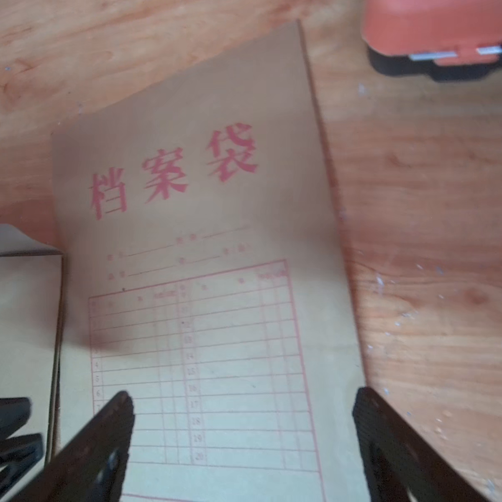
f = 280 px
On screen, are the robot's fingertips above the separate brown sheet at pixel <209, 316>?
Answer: no
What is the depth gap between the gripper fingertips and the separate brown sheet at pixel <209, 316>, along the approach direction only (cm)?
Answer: 9.5
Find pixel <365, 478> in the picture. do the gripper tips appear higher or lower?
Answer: higher
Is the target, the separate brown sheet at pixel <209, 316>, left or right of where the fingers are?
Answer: left
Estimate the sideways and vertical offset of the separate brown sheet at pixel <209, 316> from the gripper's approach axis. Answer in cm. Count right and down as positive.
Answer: -2.6, 4.4
